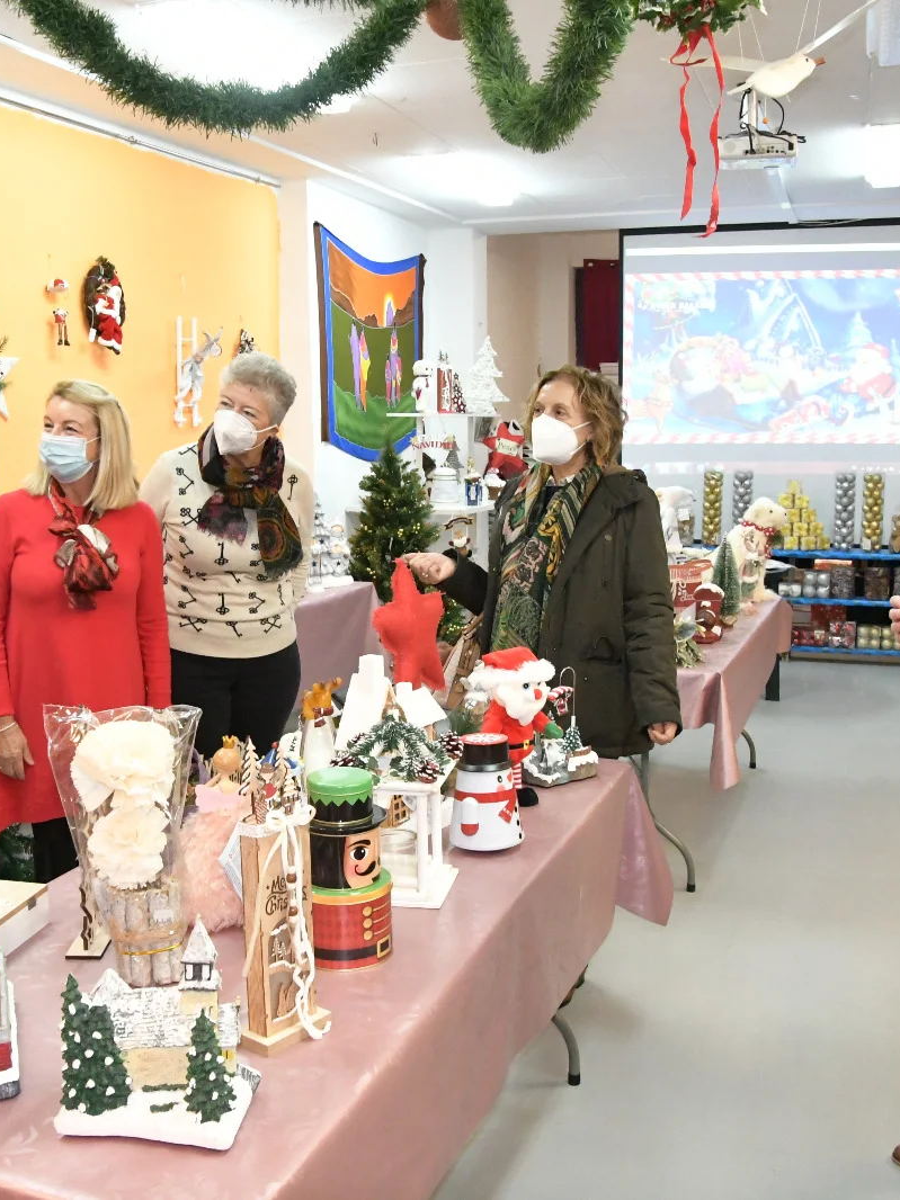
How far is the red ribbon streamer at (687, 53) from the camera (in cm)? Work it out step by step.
Edge pixels: (697, 30), (707, 236)
Physical span ≈ 30.1 cm
Apparent span = sqrt((707 - 697)^2 + (236 - 30)^2) = 206 px
Focal length ≈ 1230 px
Distance from the camera = focal length * physical span / apparent span = 1230 * 30.1 / 206 = 179.7 cm
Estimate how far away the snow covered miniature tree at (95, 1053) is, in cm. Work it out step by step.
Edge pixels: (70, 975), (72, 1110)
Physical span ≈ 13.5 cm
Apparent span = sqrt((72 - 70)^2 + (1110 - 975)^2) = 135 px
Distance from the camera = focal length * physical span / apparent span = 1230 * 13.5 / 135 = 123.0 cm
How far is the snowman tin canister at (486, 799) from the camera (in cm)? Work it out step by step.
Edge pixels: (486, 733), (486, 851)
Physical span ≈ 19.0 cm
Apparent span = 851 - 733 = 118 px
Distance from the camera = focal length * physical span / apparent span = 1230 * 19.0 / 118 = 198.1 cm
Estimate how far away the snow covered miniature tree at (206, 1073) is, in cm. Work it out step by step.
Edge pixels: (210, 1017), (202, 1123)
Physical span ≈ 10.6 cm
Apparent span = sqrt((210 - 202)^2 + (1123 - 1017)^2) = 106 px
Distance from the camera = focal length * physical span / apparent span = 1230 * 10.6 / 106 = 123.0 cm
